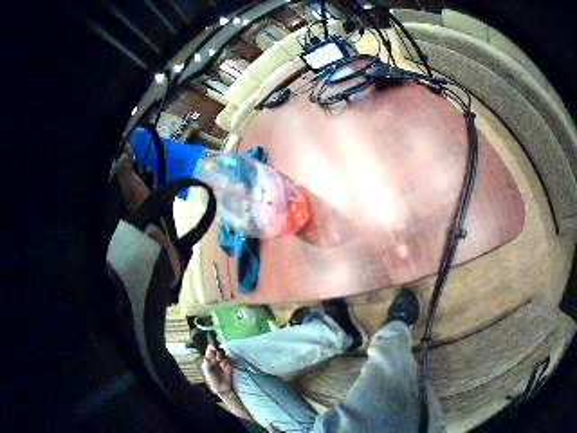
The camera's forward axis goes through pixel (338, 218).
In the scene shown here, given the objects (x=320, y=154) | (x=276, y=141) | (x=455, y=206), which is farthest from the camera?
(x=276, y=141)

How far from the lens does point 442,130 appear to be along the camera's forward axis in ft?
0.459

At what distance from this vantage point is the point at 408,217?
13.8 cm

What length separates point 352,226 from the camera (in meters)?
0.165

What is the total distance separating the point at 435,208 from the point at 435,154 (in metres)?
0.070

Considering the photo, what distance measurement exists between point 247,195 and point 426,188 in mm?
170

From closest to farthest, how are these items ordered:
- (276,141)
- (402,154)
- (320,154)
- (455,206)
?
(455,206) → (402,154) → (320,154) → (276,141)

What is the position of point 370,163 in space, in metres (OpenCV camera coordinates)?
(0.041, -0.071, 0.179)

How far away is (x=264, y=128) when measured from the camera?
0.395 m

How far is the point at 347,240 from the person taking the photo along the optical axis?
163 mm

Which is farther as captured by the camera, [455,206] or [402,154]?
[402,154]

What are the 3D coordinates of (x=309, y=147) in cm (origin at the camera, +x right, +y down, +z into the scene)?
(-5.3, -13.1, 24.8)

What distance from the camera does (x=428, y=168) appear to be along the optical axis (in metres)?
0.141

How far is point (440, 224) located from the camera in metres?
0.121

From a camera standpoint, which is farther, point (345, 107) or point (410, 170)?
point (345, 107)

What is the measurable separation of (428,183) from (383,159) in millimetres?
65

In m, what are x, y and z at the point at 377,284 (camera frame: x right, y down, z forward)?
(0.039, 0.065, 0.134)

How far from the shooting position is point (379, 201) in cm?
15.9

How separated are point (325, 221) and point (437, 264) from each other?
0.135 metres

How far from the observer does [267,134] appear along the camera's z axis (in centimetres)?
36.1

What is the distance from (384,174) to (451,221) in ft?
0.302

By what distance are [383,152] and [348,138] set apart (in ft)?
0.226
